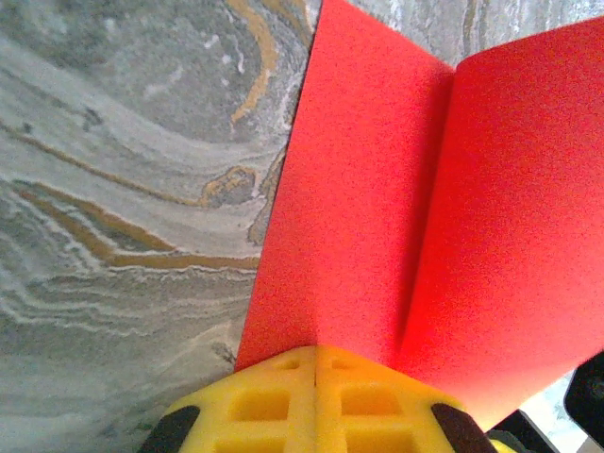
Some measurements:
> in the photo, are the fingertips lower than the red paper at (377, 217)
yes
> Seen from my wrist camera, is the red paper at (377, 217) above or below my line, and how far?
3.7cm up
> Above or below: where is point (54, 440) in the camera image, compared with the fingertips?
below
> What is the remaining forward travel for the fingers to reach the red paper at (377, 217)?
about 1.0cm
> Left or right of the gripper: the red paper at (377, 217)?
right
